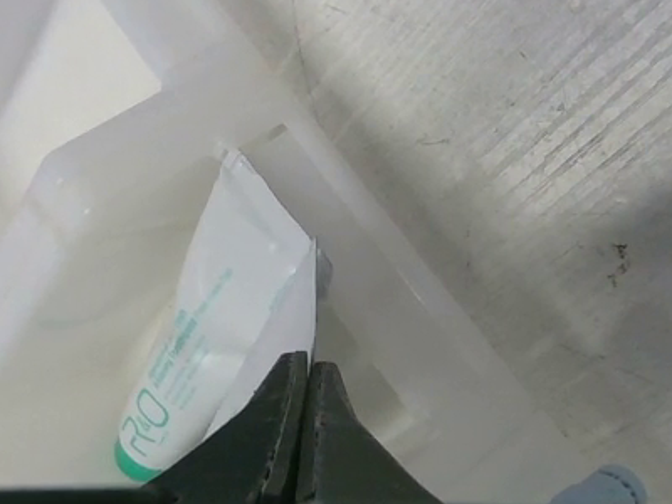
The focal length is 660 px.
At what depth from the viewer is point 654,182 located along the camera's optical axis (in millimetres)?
171

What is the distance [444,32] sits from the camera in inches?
7.56

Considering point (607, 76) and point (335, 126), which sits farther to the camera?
point (335, 126)

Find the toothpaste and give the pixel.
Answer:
(219, 323)

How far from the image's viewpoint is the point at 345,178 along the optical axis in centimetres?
18.9

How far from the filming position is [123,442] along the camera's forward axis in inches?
10.19

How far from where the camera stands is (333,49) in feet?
0.697

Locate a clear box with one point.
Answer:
(17, 222)

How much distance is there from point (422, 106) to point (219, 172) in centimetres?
6.3

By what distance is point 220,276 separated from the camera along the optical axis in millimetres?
197

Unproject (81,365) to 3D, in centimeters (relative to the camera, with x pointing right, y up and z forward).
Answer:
(-10.7, -4.8, 27.3)

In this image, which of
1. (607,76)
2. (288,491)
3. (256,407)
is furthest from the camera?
(607,76)

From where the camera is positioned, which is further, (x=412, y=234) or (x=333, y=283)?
(x=412, y=234)

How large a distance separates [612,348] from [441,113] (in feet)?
0.275

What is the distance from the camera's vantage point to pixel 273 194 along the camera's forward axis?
181 millimetres

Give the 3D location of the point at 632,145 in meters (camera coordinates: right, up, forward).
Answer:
(0.076, 0.027, 0.172)

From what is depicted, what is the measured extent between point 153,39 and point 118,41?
0.075 meters

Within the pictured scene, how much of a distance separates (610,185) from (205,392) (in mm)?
140

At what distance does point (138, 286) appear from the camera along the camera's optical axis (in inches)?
9.11
